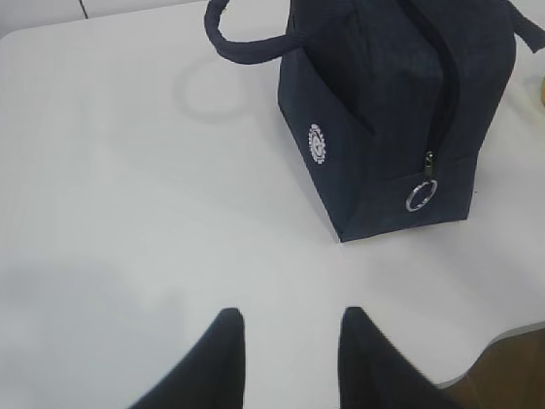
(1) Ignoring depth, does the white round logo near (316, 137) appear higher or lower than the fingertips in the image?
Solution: In the image, the white round logo near (316, 137) appears higher than the fingertips.
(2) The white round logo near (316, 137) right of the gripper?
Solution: Yes.
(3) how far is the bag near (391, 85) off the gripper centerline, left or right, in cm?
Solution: It's 6.4 centimeters right.
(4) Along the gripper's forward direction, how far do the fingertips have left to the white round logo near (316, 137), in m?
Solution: 0.305 meters.
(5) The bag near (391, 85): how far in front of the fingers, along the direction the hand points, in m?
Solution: Looks like 0.209 meters.
